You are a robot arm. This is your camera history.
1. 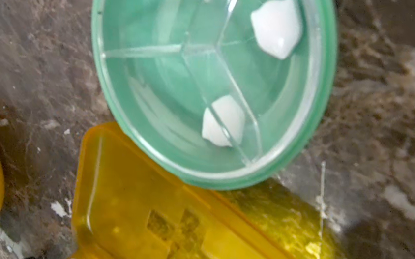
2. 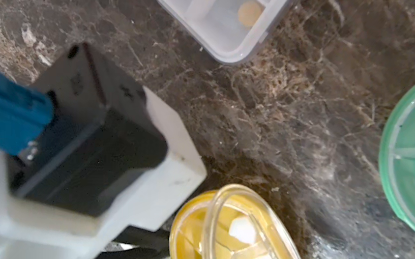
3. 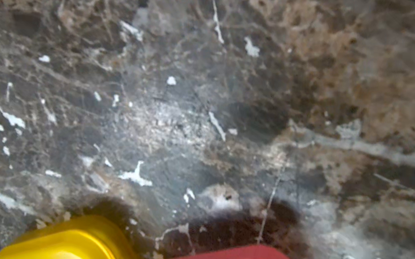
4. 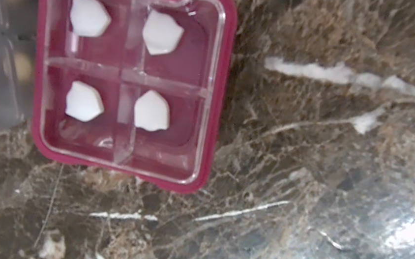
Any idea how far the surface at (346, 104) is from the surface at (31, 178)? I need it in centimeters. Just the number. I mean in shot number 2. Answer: 12.9
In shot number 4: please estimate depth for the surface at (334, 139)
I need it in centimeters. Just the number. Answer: 12.2
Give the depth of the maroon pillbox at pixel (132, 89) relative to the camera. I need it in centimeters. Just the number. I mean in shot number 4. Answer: 12.4
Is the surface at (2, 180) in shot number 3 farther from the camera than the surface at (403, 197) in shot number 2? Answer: yes
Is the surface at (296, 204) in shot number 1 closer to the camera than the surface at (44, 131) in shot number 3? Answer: yes
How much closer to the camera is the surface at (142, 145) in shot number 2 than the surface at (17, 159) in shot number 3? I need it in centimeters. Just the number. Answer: 6.7
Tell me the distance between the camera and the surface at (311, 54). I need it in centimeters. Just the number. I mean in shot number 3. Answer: 9.3
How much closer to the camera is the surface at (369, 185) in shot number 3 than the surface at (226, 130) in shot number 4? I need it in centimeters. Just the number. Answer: 2.7
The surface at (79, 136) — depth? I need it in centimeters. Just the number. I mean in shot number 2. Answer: 7.7
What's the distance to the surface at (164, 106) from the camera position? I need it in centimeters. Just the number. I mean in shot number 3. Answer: 11.6
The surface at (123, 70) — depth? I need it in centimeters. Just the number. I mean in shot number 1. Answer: 10.6
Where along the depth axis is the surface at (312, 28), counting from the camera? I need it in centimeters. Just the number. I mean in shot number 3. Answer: 9.0
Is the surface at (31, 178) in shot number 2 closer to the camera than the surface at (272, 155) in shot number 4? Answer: yes
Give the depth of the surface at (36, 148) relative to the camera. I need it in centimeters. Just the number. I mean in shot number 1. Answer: 17.0
